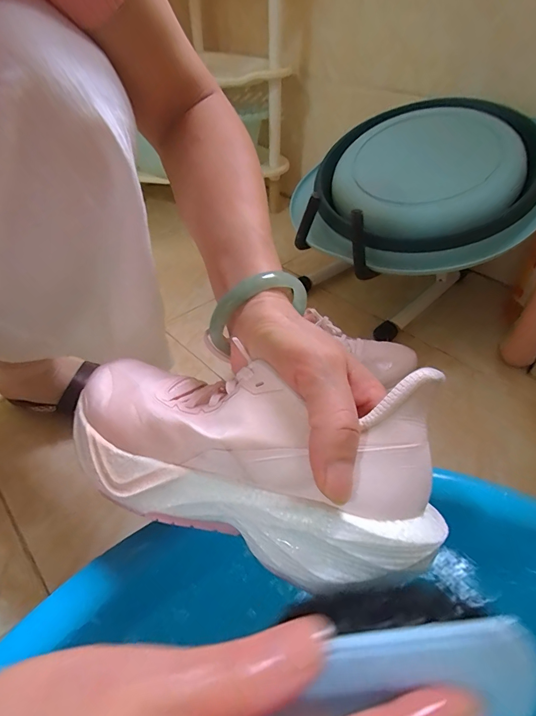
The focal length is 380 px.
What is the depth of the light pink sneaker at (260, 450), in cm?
21.0
